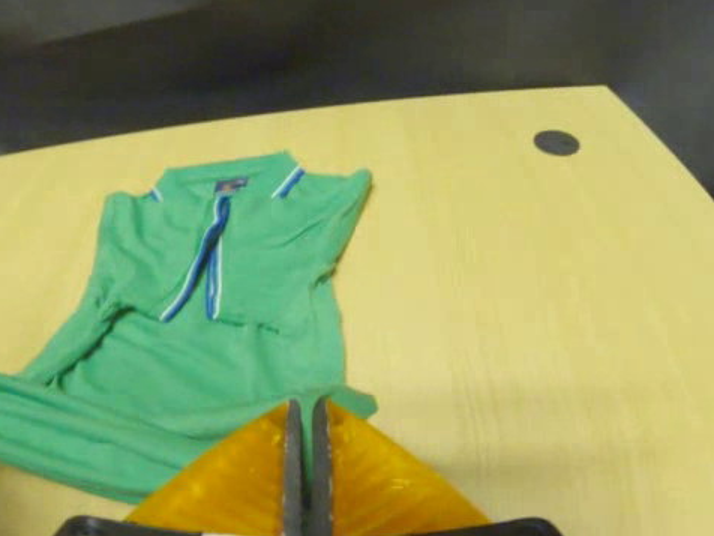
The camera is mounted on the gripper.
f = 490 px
[request] How far off is the shirt seen at (210, 313) from whoever took this picture, in inches? Roughly is fine. Tell me briefly.
[reply] 15 inches.
[request] What's the depth to the surface at (302, 197), in inches? Roughly is fine. Tell me briefly.
[reply] About 18 inches from the camera.
[request] Which lies at the greater depth: the surface at (62, 77) or the surface at (602, 365)? Answer in a sentence.
[reply] That would be the surface at (62, 77).
[request] Which lies at a shorter distance from the camera: the surface at (300, 164) or the surface at (665, 233)? Tell me briefly.
[reply] Closer: the surface at (665, 233)
[request] depth of the surface at (615, 469)
[inches] Roughly is fine. Answer in a sentence.
[reply] The depth is 10 inches.
[request] From the camera, how far is the surface at (573, 445), in inches? Roughly is fine. Answer in a sentence.
[reply] The depth is 11 inches.
[request] The shirt seen at (210, 313) to the surface at (602, 365), how far, in inches? Roughly is fine. Tell me briefly.
[reply] Somewhere around 12 inches.
